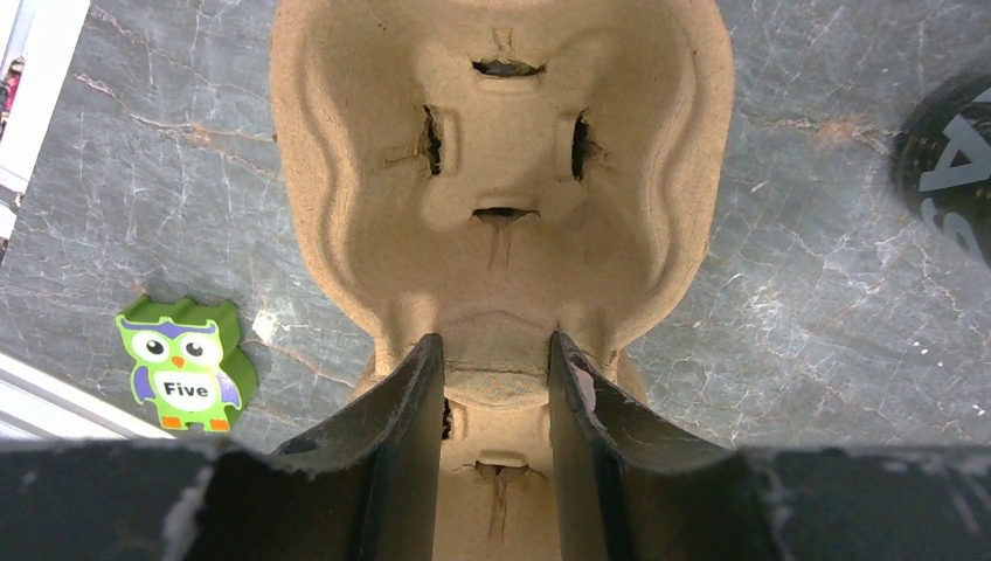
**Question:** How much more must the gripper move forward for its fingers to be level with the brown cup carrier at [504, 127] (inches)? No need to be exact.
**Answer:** Looks like 2 inches.

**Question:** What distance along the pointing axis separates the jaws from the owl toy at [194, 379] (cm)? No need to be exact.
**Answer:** 4 centimeters in the pointing direction.

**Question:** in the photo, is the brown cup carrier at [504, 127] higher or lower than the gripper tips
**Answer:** In the photo, the brown cup carrier at [504, 127] appears higher than the gripper tips.

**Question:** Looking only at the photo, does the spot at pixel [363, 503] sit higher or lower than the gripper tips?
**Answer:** The spot at pixel [363, 503] is lower in the photo.

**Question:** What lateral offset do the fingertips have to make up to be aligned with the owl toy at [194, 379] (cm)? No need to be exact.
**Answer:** Close to 15 centimeters left.

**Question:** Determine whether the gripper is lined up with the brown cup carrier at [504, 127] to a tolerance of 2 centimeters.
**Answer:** No.

